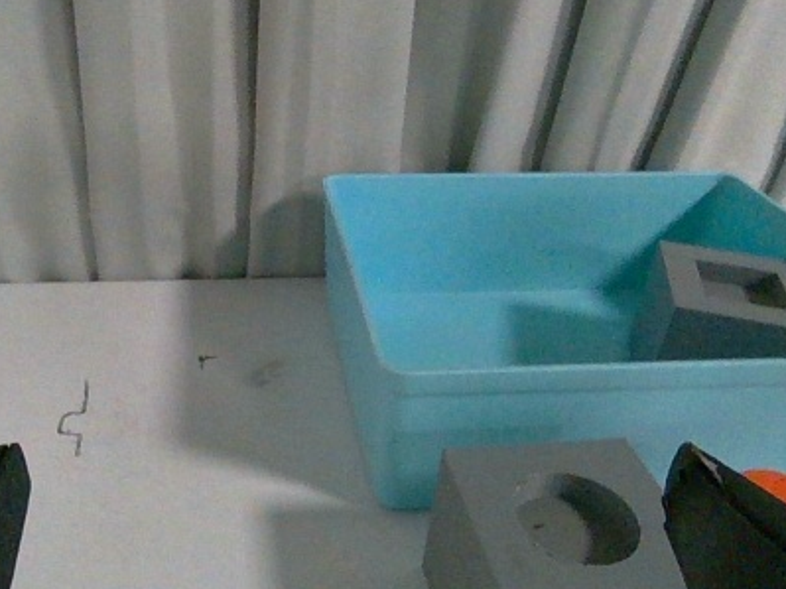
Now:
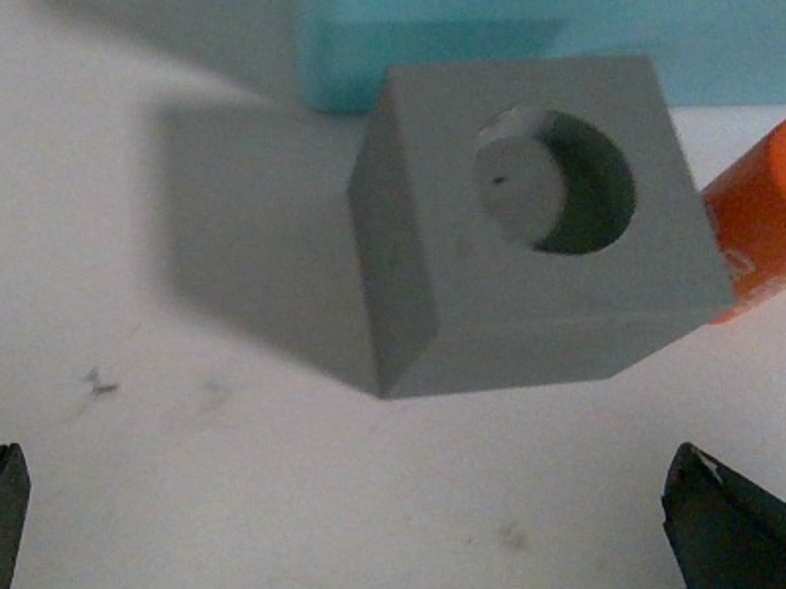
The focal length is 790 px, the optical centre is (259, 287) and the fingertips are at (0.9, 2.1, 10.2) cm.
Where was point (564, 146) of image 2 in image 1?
[581, 503]
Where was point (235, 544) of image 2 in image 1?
out of view
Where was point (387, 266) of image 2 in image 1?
out of view
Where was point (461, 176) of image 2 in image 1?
[509, 516]
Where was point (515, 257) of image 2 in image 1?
[559, 567]
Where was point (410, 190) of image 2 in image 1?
[473, 526]
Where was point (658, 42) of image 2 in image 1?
[632, 436]
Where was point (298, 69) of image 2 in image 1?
[372, 481]
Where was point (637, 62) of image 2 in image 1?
[619, 442]
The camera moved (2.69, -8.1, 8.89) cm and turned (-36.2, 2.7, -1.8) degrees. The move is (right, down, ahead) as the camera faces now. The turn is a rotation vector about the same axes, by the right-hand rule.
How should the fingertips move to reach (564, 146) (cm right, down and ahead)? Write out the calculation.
Same point in image 1: (581, 503)
Lens distortion: small
Corrected for the turn = (581, 503) rotated by (36.2, -2.7, 1.8) degrees = (547, -4)
Disparity in y = -4 - 146 = -150 px
Pixels from centre = -4 - 287 = -291 px
Depth = (focal length · move down - pixels from centre · move ahead) / disparity = (790 · (-8.1) - (-291) · 8.89) / (-150) = (-6399 - (-2586.99)) / (-150) = -3812.01 / (-150) = 25.4 cm
Right of the camera = (x - centre x) · depth / focal length = (564 - 259) · 25.4 / 790 = 9.8 cm
Down from the camera = (y - centre y) · depth / focal length = (146 - 287) · 25.4 / 790 = -4.5 cm
From the fingertips = (right, down, depth) - fingertips = (9.8, -4.5, 25.4) - (0.9, 2.1, 10.2) = (8.9, -6.6, 15.2) cm
Between the fingers? no
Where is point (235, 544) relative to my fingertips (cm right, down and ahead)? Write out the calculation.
Same point in image 1: out of view, so can't triangulate
Depth ≈ 26.7 cm
Right of the camera = (x - centre x) · depth / focal length = (235 - 259) · 26.7 / 790 = -0.8 cm
Down from the camera = (y - centre y) · depth / focal length = (544 - 287) · 26.7 / 790 = 8.7 cm
From the fingertips = (right, down, depth) - fingertips = (-0.8, 8.7, 26.7) - (0.9, 2.1, 10.2) = (-1.7, 6.6, 16.5) cm
Between the fingers? no
